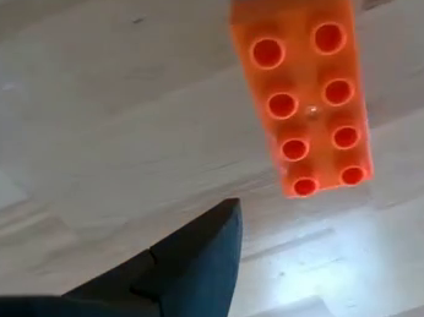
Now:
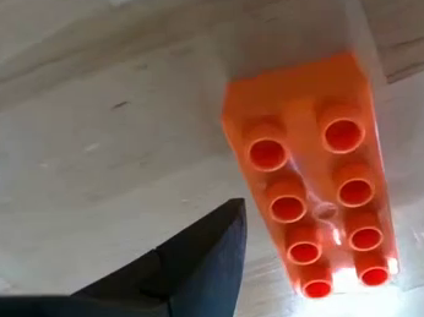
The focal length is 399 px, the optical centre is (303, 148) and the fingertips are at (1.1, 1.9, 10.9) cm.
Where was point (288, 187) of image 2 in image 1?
[283, 87]
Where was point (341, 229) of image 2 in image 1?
[325, 130]
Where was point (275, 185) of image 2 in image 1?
[272, 85]
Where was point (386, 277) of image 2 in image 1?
[361, 176]
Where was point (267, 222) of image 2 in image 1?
[264, 120]
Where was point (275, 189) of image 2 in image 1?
[272, 88]
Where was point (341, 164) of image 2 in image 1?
[326, 68]
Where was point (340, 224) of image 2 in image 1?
[324, 125]
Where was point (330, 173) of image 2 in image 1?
[317, 76]
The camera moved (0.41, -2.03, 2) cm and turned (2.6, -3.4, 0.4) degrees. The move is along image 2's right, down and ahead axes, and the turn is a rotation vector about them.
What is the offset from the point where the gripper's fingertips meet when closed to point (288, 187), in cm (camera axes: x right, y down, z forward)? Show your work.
Same point in image 1: (283, 87)
Lens distortion: small
With the camera's turn undone = (283, 87) rotated by (-2.6, 3.4, -0.4) degrees = (306, 106)
Parallax in y = 106 − 187 = -81 px
Pixels from centre = 106 − 148 = -42 px
Depth = (focal length × move down − pixels from centre × move ahead) / parallax = (399 × (-2.03) − (-42) × 2) / (-81) = (-809.97 − (-84)) / (-81) = -725.97 / (-81) = 9.0 cm
Right of the camera = (x − centre x) × depth / focal length = (288 − 303) × 9.0 / 399 = -0.3 cm
Down from the camera = (y − centre y) × depth / focal length = (187 − 148) × 9.0 / 399 = 0.9 cm
Offset = (right, down, depth) − fingertips = (-0.3, 0.9, 9.0) − (1.1, 1.9, 10.9) = (-1.4, -1.0, -1.9) cm
Would the fingertips close on that exact spot? maybe
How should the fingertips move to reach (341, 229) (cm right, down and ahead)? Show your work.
Same point in image 1: (325, 130)
Lens distortion: small
With the camera's turn undone = (325, 130) rotated by (-2.6, 3.4, -0.4) degrees = (349, 148)
Parallax in y = 148 − 229 = -81 px
Pixels from centre = 148 − 148 = 0 px
Depth = (focal length × move down − pixels from centre × move ahead) / parallax = (399 × (-2.03) − 0 × 2) / (-81) = (-809.97 − 0) / (-81) = -809.97 / (-81) = 10.0 cm
Right of the camera = (x − centre x) × depth / focal length = (341 − 303) × 10.0 / 399 = 1.0 cm
Down from the camera = (y − centre y) × depth / focal length = (229 − 148) × 10.0 / 399 = 2.0 cm
Offset = (right, down, depth) − fingertips = (1.0, 2.0, 10.0) − (1.1, 1.9, 10.9) = (-0.1, 0.1, -0.9) cm
Would the fingertips close on that exact spot? yes
